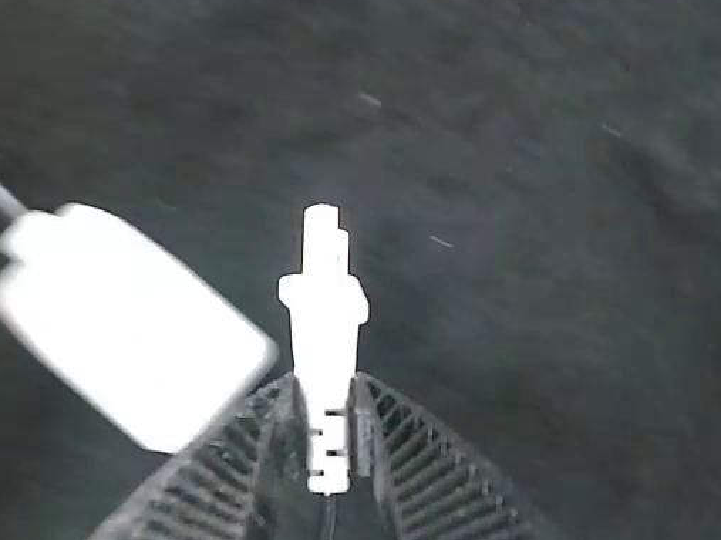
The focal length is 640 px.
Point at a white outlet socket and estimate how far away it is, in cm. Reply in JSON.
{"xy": [124, 323], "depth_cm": 13.0}
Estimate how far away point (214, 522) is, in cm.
8.8
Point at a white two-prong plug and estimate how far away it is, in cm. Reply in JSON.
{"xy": [322, 307], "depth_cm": 11.1}
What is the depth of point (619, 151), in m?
0.157
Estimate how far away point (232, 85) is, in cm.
14.9
